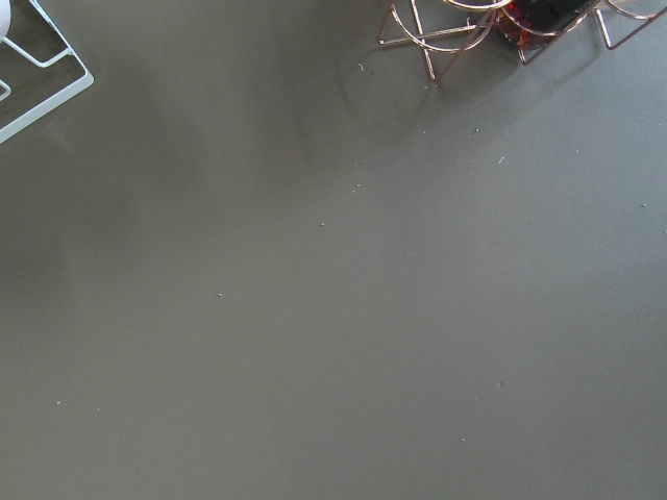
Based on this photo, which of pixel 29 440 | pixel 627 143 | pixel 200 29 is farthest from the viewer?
pixel 627 143

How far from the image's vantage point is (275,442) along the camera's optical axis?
395 mm

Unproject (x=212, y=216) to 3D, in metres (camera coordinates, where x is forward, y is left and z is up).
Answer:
(0.403, 0.101, 0.031)

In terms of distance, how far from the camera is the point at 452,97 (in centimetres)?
43.7

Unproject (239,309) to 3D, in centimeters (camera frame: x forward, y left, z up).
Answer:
(40.0, 7.8, -4.7)

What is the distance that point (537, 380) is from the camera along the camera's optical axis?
0.424 metres

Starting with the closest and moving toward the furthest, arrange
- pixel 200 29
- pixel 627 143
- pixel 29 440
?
pixel 29 440 < pixel 200 29 < pixel 627 143

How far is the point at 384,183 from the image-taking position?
1.386ft

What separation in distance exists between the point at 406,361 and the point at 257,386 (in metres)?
0.126

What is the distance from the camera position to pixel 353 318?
410mm

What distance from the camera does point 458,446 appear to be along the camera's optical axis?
0.412m

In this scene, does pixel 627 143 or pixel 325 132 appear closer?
pixel 325 132

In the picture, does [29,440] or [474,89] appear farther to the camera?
[474,89]

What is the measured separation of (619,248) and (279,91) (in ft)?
1.109

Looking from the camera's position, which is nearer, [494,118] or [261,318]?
[261,318]

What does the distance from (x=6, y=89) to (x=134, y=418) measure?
280 millimetres

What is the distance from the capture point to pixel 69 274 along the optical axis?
15.22 inches

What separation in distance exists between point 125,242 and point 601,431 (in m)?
0.441

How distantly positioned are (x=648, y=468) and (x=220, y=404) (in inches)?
15.05

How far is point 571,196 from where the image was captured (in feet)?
1.451

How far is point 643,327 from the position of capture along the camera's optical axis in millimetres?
440

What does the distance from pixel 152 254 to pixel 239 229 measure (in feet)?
0.237

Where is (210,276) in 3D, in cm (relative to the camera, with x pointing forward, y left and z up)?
(39.9, 10.2, -2.0)
